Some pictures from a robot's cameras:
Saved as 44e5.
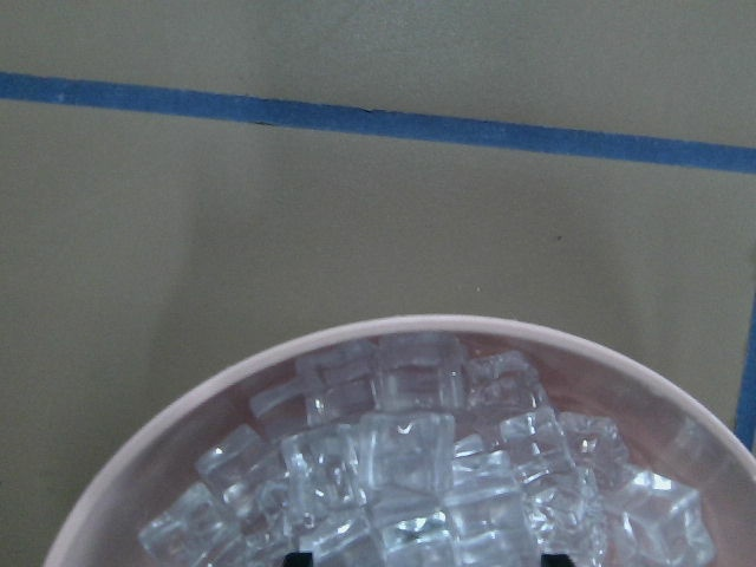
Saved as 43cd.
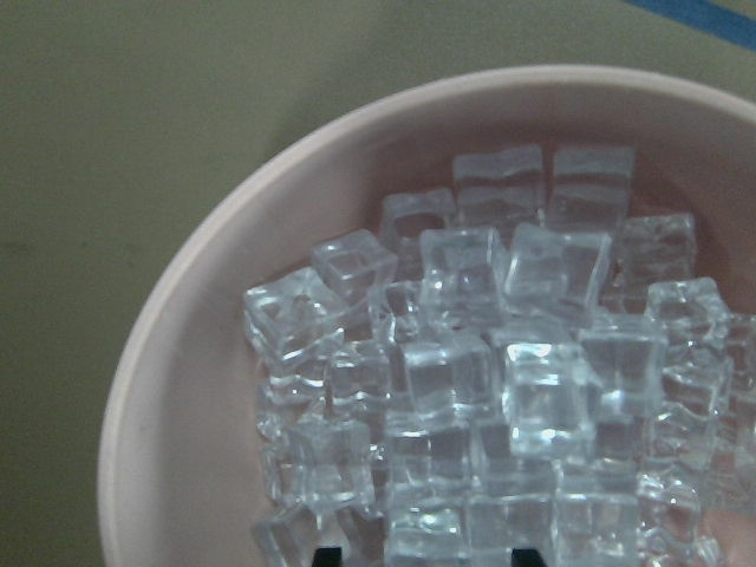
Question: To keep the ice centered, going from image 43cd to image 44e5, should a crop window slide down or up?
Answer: Down.

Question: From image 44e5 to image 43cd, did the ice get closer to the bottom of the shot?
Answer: No.

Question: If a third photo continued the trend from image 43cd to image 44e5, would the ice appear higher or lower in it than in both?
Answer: Lower.

